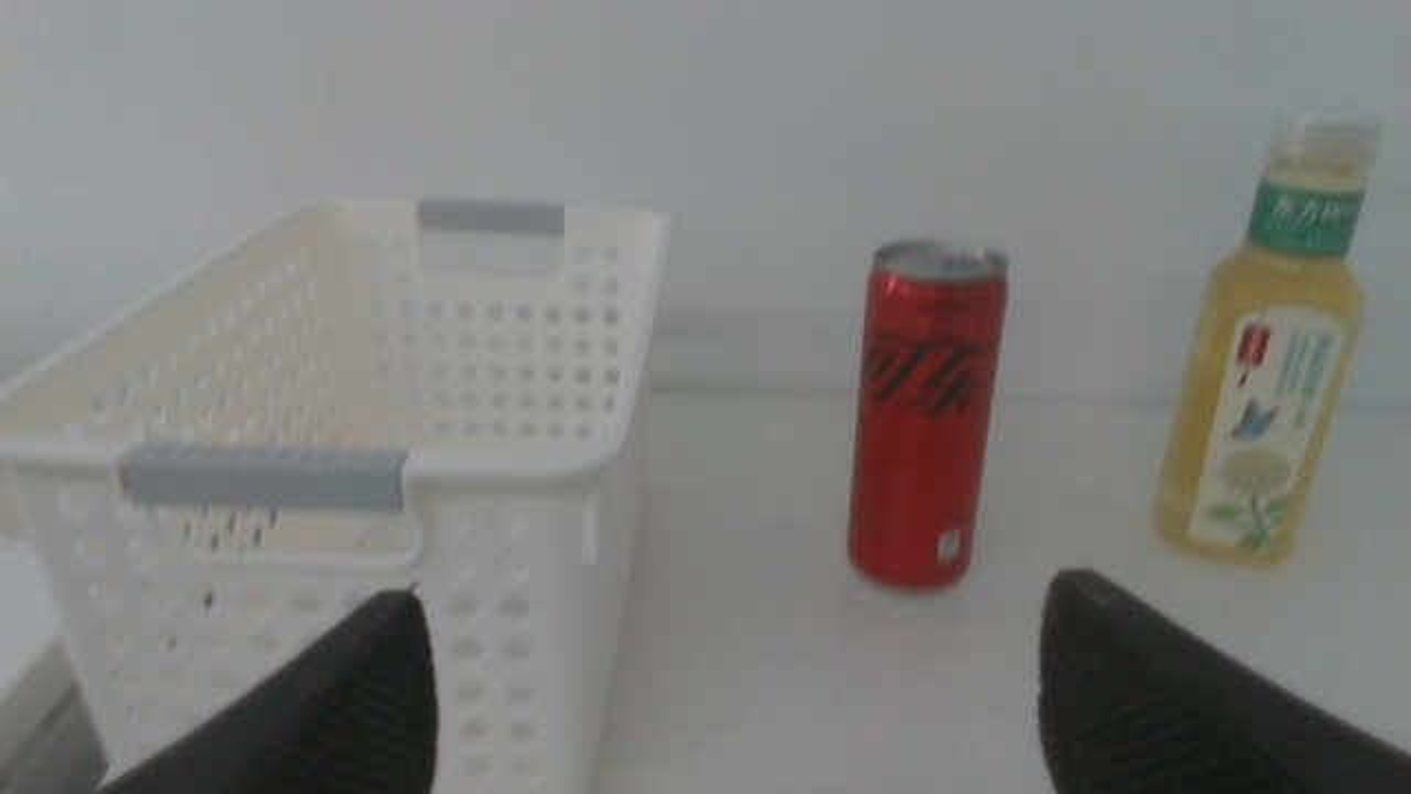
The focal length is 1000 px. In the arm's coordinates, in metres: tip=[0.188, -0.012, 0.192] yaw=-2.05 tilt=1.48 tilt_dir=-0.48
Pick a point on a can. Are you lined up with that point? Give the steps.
Can: at (927, 415)
Where the gripper would land if lowered vertically: below the picture
Gap right in the picture ≈ 0.091 m
Gap up in the picture ≈ 0.264 m
Picture right, in the arm's axes = (cos(yaw), sin(yaw)) = (cos(-2.05), sin(-2.05)) = (-0.461, -0.887)
Picture up, in the arm's axes = (-sin(yaw), cos(yaw)) = (0.887, -0.461)
Move = gap right × picture right + gap up × picture up = 0.091 × (-0.461, -0.887) + 0.264 × (0.887, -0.461) = (0.192, -0.202) m
Goal = tip + move = (0.188, -0.012) + (0.192, -0.202) = (0.380, -0.214) m
Distance to move = √(0.192² + (-0.202)²) = 0.279 m
Lined up (within 0.02 m)? 0.279 ≥ 0.02, so no
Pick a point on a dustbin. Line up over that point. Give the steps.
Dustbin: at (510, 420)
Where the gripper would land if lowered vertically: below the picture
Gap right in the picture ≈ -0.096 m
Gap up in the picture ≈ 0.369 m
Picture right, in the arm's axes = (cos(yaw), sin(yaw)) = (cos(-2.05), sin(-2.05)) = (-0.461, -0.887)
Picture up, in the arm's axes = (-sin(yaw), cos(yaw)) = (0.887, -0.461)
Move = gap right × picture right + gap up × picture up = -0.096 × (-0.461, -0.887) + 0.369 × (0.887, -0.461) = (0.372, -0.085) m
Goal = tip + move = (0.188, -0.012) + (0.372, -0.085) = (0.560, -0.097) m
Distance to move = √(0.372² + (-0.085)²) = 0.382 m
Already lined up (within 0.02 m)? 0.382 ≥ 0.02, so no
